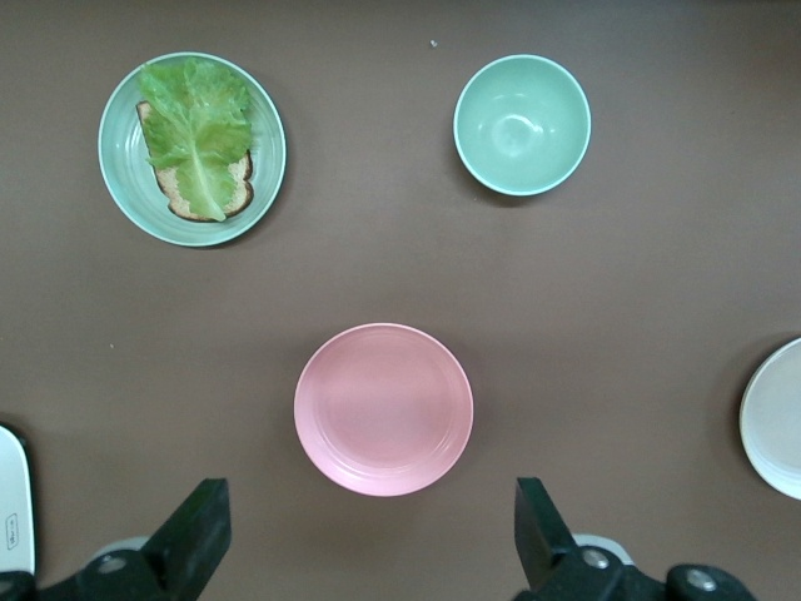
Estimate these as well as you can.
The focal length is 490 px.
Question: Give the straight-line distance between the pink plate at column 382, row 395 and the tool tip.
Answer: ~38.9 centimetres

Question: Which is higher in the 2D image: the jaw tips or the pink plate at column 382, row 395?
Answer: the pink plate at column 382, row 395

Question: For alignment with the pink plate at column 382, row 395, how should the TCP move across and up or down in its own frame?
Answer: left: 1.5 centimetres / down: 7.2 centimetres

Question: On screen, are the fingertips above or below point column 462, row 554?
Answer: above

